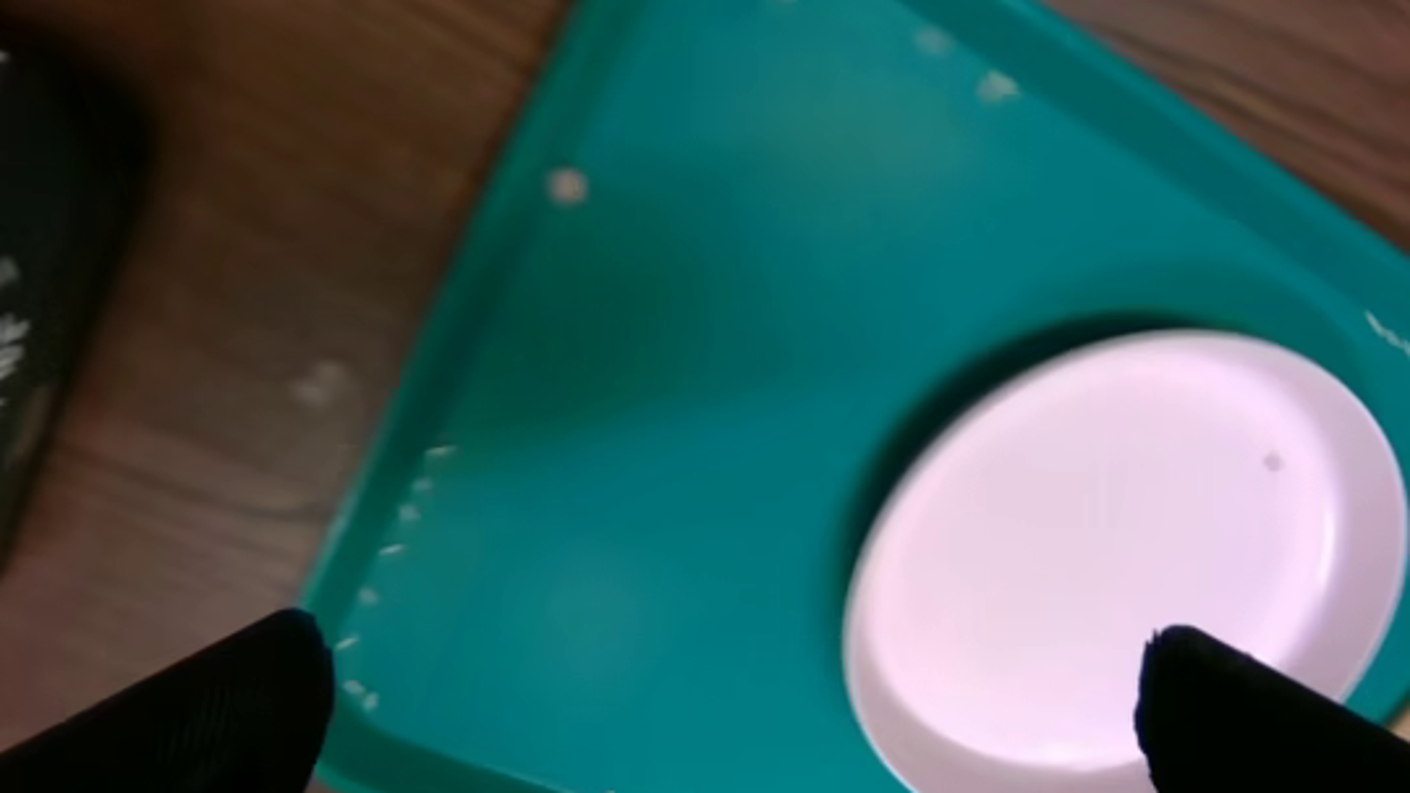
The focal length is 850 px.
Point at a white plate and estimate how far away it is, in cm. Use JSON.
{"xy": [1128, 566], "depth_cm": 28.8}
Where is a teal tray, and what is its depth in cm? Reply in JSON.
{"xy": [684, 357], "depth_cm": 24.8}
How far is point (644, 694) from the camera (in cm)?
28.5
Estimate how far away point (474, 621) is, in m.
0.268
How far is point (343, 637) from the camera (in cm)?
26.4
